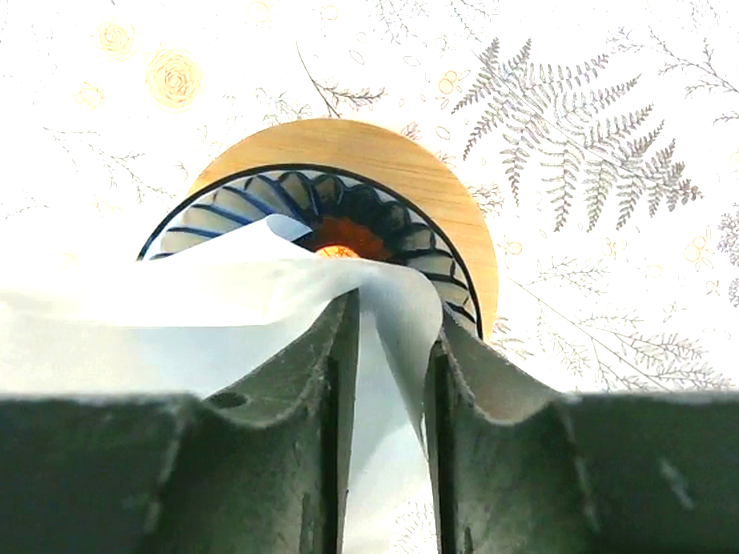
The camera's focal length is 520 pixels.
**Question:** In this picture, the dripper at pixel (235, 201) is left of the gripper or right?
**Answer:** left

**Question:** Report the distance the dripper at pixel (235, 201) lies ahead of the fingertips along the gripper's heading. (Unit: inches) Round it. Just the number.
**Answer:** 1

